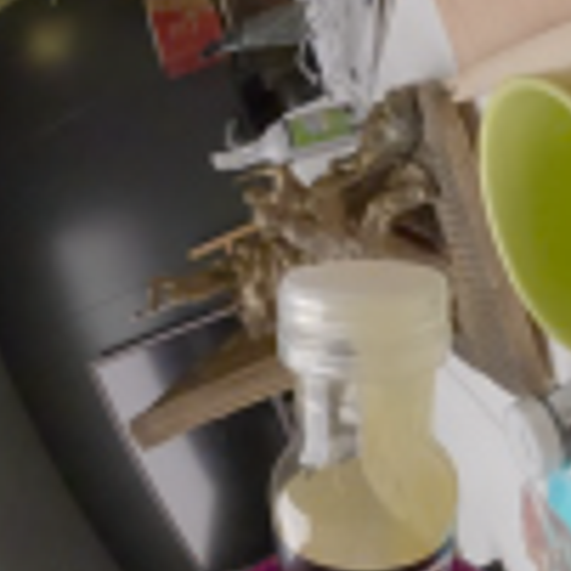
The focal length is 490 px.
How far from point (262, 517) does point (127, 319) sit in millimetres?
1327

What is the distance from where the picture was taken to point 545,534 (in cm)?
35.0

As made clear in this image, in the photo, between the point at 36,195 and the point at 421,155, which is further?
the point at 36,195

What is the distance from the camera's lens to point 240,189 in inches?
93.44

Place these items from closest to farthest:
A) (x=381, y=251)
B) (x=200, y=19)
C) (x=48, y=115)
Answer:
(x=381, y=251) → (x=200, y=19) → (x=48, y=115)

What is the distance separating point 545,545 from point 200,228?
7.276 feet

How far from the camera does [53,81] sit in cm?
232.9

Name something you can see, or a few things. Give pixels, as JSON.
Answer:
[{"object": "clear bottle", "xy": [364, 443]}]

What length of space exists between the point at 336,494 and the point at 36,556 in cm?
267.7

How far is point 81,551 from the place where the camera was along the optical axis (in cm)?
241.7

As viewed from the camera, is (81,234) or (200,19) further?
(81,234)

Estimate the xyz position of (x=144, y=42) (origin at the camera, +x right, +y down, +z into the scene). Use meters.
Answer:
(-0.782, -1.289, 2.284)

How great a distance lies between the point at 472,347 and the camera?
1.454 ft

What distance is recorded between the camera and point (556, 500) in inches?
12.71

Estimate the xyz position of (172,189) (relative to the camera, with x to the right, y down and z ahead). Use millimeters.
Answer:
(-569, -485, 2388)

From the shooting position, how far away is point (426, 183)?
374 millimetres

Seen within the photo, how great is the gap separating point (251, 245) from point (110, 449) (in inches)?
95.76

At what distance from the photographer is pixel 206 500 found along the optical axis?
257.0cm
